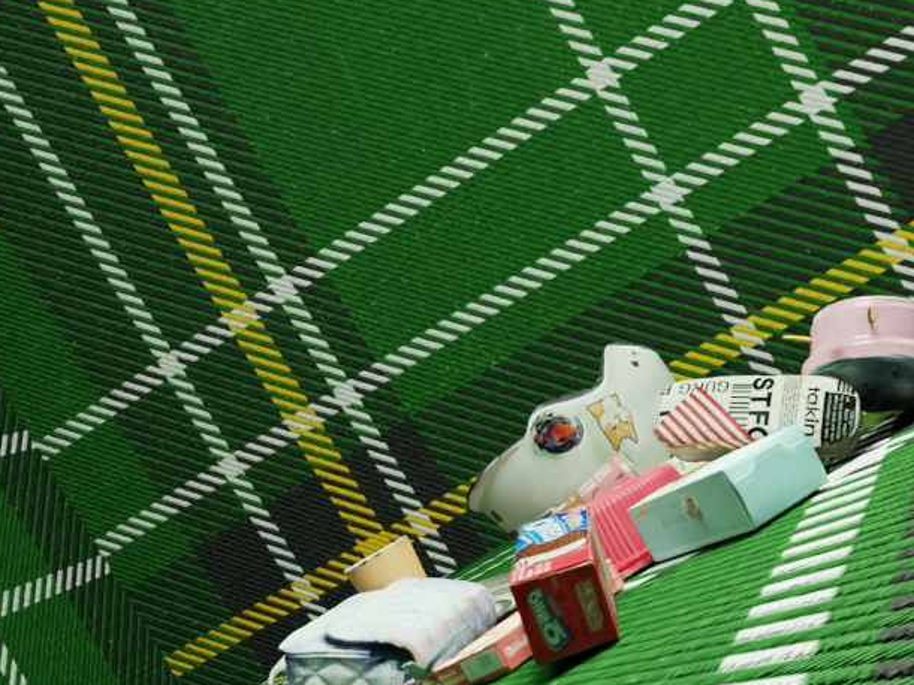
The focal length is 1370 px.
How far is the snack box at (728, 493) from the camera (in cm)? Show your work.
Edge pixels: (644, 542), (818, 454)
Actual size ~ 14.6 cm
Size in the image = sqrt((818 - 644)**2 + (542 - 454)**2) = 195 px
Depth = focal length * actual size / size in the image = 1370 * 14.6 / 195 = 102.6 cm
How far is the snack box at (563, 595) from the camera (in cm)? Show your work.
Edge pixels: (540, 518), (586, 652)
Actual size ~ 9.4 cm
Size in the image = sqrt((586 - 540)**2 + (652 - 518)**2) = 142 px
Depth = focal length * actual size / size in the image = 1370 * 9.4 / 142 = 90.7 cm
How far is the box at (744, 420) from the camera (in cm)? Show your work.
Edge pixels: (657, 416), (862, 415)
Actual size ~ 16.3 cm
Size in the image = sqrt((862 - 657)**2 + (416 - 415)**2) = 205 px
Depth = focal length * actual size / size in the image = 1370 * 16.3 / 205 = 108.9 cm
